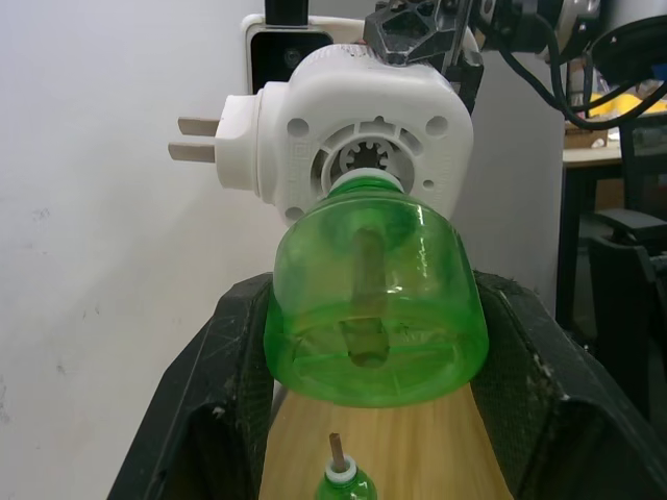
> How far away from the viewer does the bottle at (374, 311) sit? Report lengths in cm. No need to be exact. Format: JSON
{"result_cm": 7}
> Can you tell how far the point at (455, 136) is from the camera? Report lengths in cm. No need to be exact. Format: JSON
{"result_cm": 11}
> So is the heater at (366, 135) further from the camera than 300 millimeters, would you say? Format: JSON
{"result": false}
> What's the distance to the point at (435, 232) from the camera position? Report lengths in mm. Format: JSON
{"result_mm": 79}
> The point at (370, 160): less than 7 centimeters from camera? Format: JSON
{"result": false}
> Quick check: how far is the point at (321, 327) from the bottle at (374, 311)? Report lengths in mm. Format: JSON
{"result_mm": 10}
